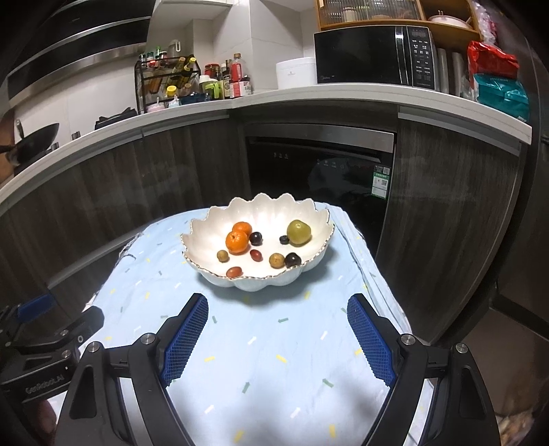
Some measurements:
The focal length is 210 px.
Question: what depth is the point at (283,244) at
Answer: 432 mm

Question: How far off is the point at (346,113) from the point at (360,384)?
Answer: 566 mm

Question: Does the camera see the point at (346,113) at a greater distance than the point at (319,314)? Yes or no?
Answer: Yes

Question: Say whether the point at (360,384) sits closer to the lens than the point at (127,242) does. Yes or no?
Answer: Yes

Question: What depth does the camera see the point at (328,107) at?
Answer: 484 mm

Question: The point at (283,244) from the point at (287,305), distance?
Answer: 150 mm

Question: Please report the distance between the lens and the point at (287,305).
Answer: 310 mm

